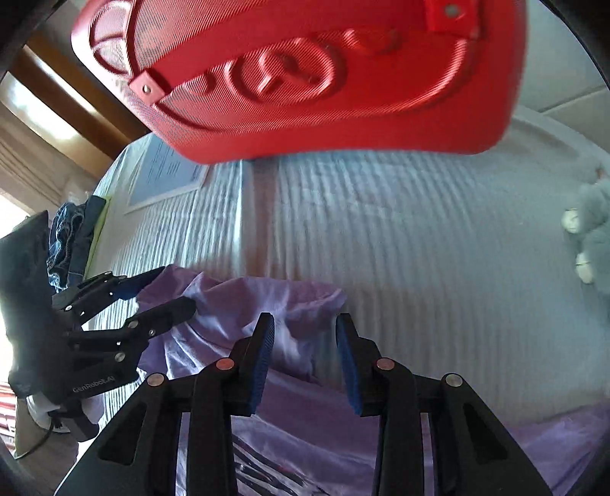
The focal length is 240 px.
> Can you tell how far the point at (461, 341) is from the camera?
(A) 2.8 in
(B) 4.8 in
B
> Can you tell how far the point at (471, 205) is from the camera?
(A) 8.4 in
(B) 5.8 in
B
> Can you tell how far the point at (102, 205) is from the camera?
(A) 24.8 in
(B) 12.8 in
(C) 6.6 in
B
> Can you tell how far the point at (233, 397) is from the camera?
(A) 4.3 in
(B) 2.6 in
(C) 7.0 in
B
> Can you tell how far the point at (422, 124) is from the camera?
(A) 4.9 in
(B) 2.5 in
A
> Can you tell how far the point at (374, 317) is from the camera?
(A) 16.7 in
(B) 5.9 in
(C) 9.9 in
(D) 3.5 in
B
